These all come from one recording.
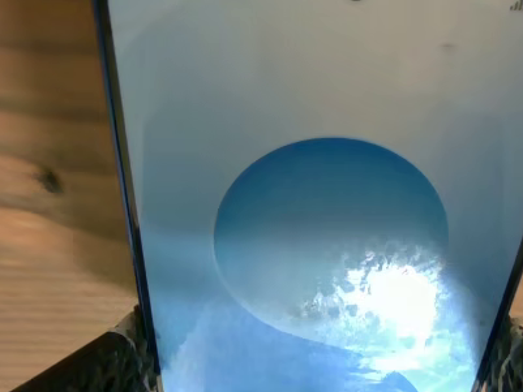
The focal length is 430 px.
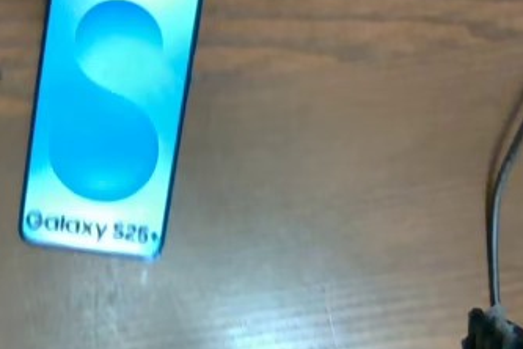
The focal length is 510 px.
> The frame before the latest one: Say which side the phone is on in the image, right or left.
Right.
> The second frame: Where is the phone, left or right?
Left.
